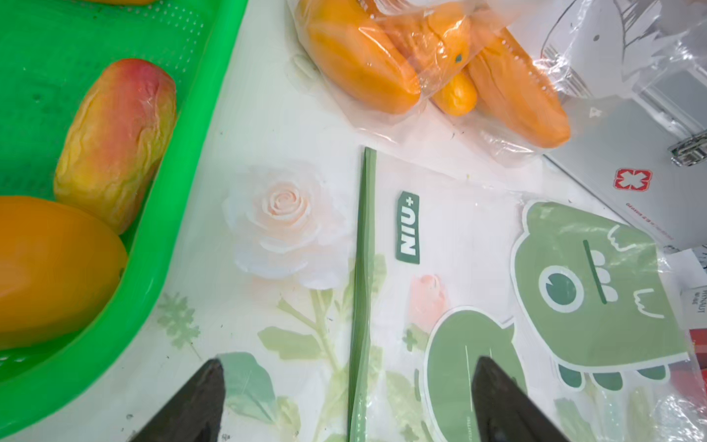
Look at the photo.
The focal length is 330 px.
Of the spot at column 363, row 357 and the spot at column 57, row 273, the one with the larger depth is the spot at column 363, row 357.
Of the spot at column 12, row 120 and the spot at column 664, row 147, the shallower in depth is the spot at column 12, row 120.
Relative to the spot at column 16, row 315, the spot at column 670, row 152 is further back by 20.8 centimetres.
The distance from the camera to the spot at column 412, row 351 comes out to 28.1 centimetres.
